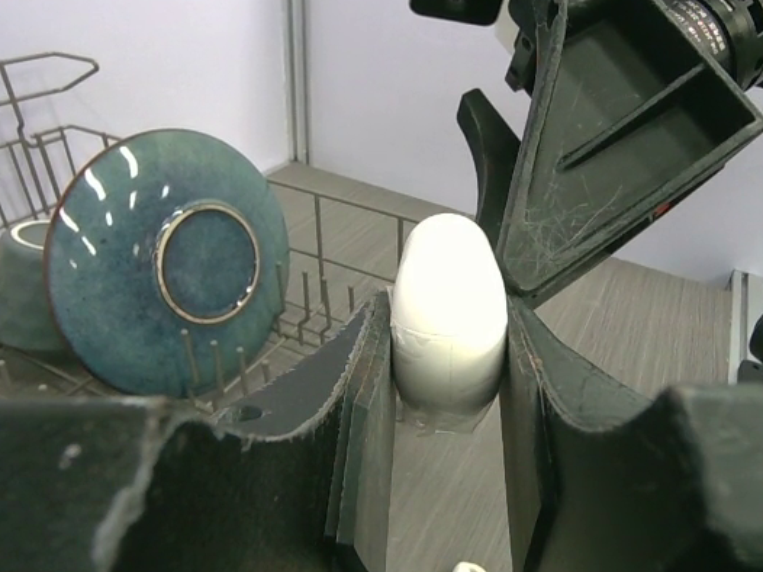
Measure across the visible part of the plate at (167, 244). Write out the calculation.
True size ~ 18.8 cm
Edge pixels: (45, 263), (287, 263)
Size in pixels = 287 - 45 = 242 px
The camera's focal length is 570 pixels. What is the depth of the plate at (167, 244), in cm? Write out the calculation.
Depth = focal length * true size / size in pixels = 570 * 18.8 / 242 = 44.3 cm
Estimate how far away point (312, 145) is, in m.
0.992
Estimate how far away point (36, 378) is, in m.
0.475
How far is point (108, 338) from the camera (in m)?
0.379
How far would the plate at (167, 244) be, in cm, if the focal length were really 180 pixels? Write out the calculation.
Depth = focal length * true size / size in pixels = 180 * 18.8 / 242 = 14.0 cm
